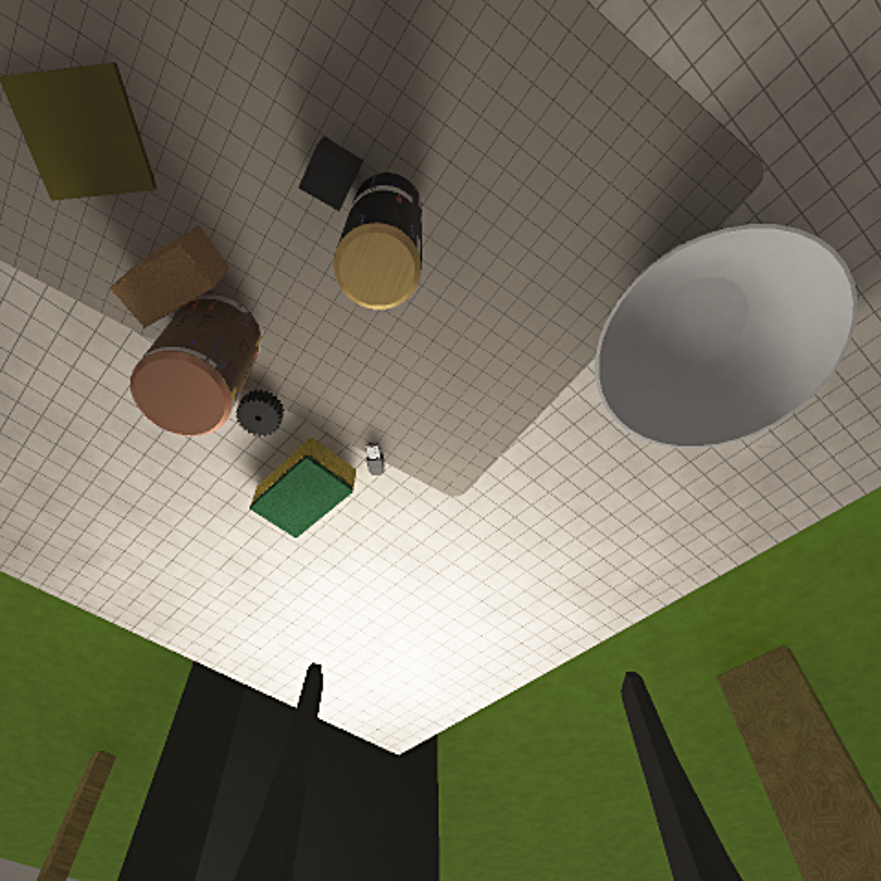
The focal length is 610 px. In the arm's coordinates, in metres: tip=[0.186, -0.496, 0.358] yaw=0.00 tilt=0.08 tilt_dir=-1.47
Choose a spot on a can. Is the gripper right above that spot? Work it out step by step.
Can: at (380, 243)
Going straight down, the gripper lands at: (436, 162)
Offset right in the picture ~ -0.033 m
Offset up in the picture ~ -0.017 m
Picture right, in the arm's axes = (cos(yaw), sin(yaw)) = (cos(0.00), sin(0.00)) = (1.000, 0.000)
Picture up, in the arm's axes = (-sin(yaw), cos(yaw)) = (0.000, 1.000)
Move = offset right * picture right + offset up * picture up = -0.033 * (1.000, 0.000) + (-0.017) * (0.000, 1.000) = (-0.033, -0.017) m
New position = tip + move = (0.186, -0.496) + (-0.033, -0.017) = (0.153, -0.513) m
Distance to move = sqrt((-0.033)**2 + (-0.017)**2) = 0.037 m
Lined up (within 0.02 m)? 0.037 >= 0.02, so no
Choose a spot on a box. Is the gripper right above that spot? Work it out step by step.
Box: at (171, 278)
Going straight down, the gripper lands at: (436, 162)
Offset right in the picture ~ -0.198 m
Offset up in the picture ~ -0.075 m
Picture right, in the arm's axes = (cos(yaw), sin(yaw)) = (cos(0.00), sin(0.00)) = (1.000, 0.000)
Picture up, in the arm's axes = (-sin(yaw), cos(yaw)) = (0.000, 1.000)
Move = offset right * picture right + offset up * picture up = -0.198 * (1.000, 0.000) + (-0.075) * (0.000, 1.000) = (-0.198, -0.075) m
New position = tip + move = (0.186, -0.496) + (-0.198, -0.075) = (-0.012, -0.571) m
Distance to move = sqrt((-0.198)**2 + (-0.075)**2) = 0.212 m
Lined up (within 0.02 m)? 0.212 >= 0.02, so no
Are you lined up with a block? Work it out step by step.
Block: at (331, 173)
Going straight down, the gripper lands at: (436, 162)
Offset right in the picture ~ -0.074 m
Offset up in the picture ~ -0.002 m
Picture right, in the arm's axes = (cos(yaw), sin(yaw)) = (cos(0.00), sin(0.00)) = (1.000, 0.000)
Picture up, in the arm's axes = (-sin(yaw), cos(yaw)) = (0.000, 1.000)
Move = offset right * picture right + offset up * picture up = -0.074 * (1.000, 0.000) + (-0.002) * (0.000, 1.000) = (-0.074, -0.002) m
New position = tip + move = (0.186, -0.496) + (-0.074, -0.002) = (0.112, -0.498) m
Distance to move = sqrt((-0.074)**2 + (-0.002)**2) = 0.074 m
Lined up (within 0.02 m)? 0.074 >= 0.02, so no
